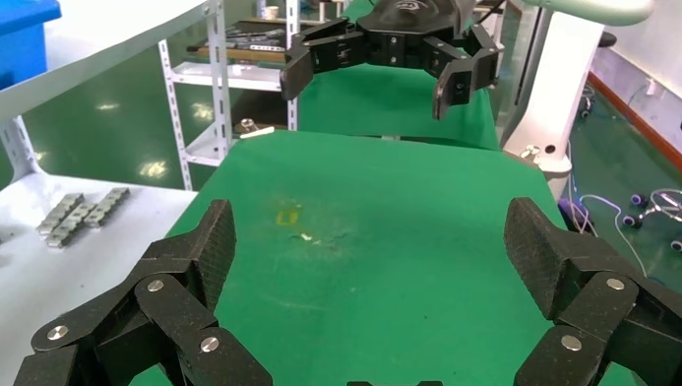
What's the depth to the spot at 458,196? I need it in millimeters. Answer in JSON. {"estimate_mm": 741}
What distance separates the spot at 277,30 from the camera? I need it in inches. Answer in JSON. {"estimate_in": 70.6}
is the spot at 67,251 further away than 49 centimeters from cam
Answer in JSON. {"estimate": true}
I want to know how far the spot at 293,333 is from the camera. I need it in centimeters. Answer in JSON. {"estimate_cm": 49.6}
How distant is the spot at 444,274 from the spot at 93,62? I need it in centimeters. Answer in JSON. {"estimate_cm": 49.0}
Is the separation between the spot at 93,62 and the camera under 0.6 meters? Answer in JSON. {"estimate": true}
